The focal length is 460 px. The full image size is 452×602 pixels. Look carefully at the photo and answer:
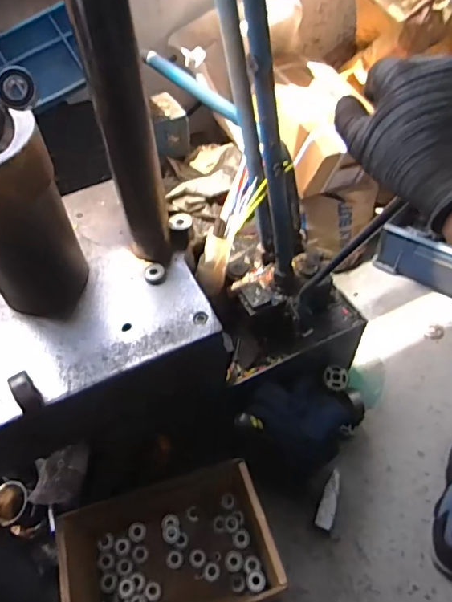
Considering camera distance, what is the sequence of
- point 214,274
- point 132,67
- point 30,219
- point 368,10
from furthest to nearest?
point 368,10
point 214,274
point 30,219
point 132,67

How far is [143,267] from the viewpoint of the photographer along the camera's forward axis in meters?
0.69

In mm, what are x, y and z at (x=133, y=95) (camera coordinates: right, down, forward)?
(-104, -230, 497)

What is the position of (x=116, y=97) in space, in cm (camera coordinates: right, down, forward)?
(-12.1, -22.5, 48.8)

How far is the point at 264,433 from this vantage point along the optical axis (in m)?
0.79

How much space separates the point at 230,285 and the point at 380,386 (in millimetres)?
454

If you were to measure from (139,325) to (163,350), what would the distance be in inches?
2.18

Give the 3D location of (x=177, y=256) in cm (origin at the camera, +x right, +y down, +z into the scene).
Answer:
(-7.6, -6.9, 69.9)

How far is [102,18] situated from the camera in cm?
42.4

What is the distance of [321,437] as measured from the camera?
29.45 inches

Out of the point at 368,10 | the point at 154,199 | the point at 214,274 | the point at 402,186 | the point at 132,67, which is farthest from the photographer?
the point at 368,10

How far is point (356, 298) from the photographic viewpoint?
1162mm

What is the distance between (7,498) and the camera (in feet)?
2.81

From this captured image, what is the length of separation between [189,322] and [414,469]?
583mm

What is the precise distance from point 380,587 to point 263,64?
32.88 inches

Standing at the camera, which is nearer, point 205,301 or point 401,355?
point 205,301

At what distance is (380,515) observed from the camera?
87.9 centimetres

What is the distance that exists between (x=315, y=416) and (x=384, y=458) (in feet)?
0.89

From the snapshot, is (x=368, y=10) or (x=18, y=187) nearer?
(x=18, y=187)

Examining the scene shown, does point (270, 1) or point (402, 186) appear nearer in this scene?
point (402, 186)

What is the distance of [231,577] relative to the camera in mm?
800

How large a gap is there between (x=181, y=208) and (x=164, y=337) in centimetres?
32.2

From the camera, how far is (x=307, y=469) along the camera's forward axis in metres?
0.78
